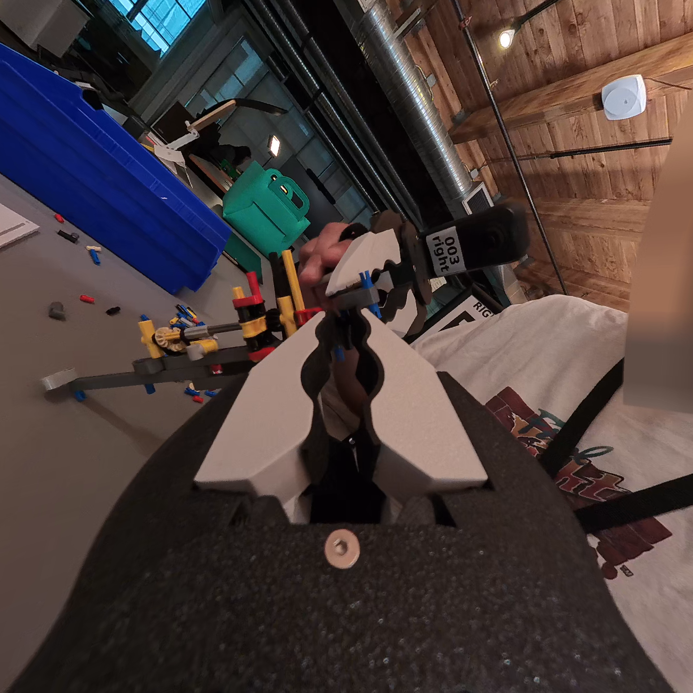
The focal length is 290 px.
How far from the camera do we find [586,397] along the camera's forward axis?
0.259m

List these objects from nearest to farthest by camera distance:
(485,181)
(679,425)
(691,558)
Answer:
(691,558)
(679,425)
(485,181)

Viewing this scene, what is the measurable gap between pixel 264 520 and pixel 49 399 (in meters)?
0.236

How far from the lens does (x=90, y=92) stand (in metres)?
0.591

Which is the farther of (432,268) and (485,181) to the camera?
(485,181)

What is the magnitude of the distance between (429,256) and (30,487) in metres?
0.317

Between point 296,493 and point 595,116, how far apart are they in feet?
12.749

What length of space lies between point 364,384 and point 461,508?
0.057 metres

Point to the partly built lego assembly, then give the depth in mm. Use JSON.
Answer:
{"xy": [210, 348], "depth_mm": 174}

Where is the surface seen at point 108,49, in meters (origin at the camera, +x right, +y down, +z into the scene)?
(-3.552, -4.428, 4.331)

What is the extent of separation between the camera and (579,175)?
10.113ft

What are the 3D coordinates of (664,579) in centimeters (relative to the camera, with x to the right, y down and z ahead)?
(18.5, 13.6, 16.9)

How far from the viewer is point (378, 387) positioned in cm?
9.0

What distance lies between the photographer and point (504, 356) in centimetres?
35.5

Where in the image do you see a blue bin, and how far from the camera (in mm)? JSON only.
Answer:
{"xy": [94, 187], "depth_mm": 345}

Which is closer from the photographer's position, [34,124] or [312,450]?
[312,450]

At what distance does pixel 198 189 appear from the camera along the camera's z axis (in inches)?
49.50

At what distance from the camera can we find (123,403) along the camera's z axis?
0.789 feet

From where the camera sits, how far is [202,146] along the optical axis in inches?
127.41
